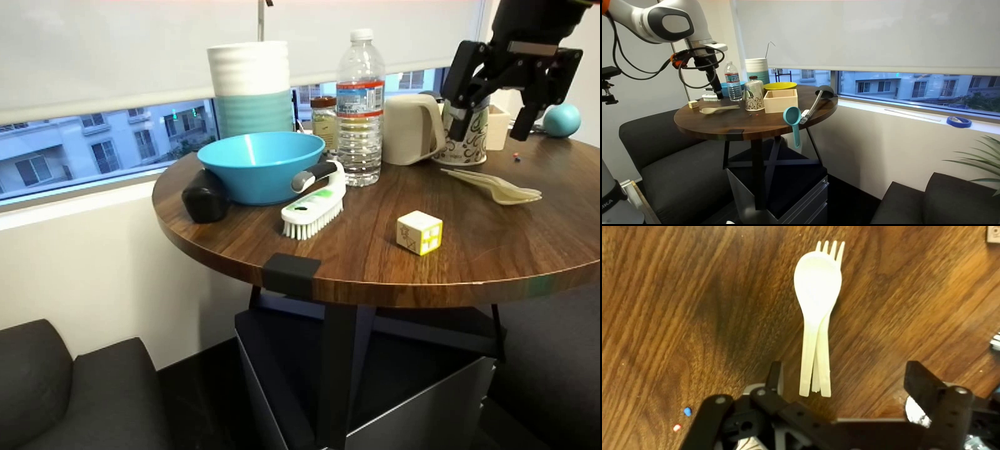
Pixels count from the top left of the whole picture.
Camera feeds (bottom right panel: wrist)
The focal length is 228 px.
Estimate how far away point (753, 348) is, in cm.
21.9
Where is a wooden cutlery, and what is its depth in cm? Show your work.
Pixel: (808, 350)
Opposite edges: (809, 395), (820, 240)
Apparent size = sqrt((820 - 809)^2 + (395 - 240)^2) = 155 px
Actual size ≈ 15.7 cm
Distance = focal length * actual size / apparent size = 228 * 15.7 / 155 = 23.1 cm
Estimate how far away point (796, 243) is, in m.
0.182
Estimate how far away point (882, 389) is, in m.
0.262
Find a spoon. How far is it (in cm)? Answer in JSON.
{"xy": [816, 282], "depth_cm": 19.2}
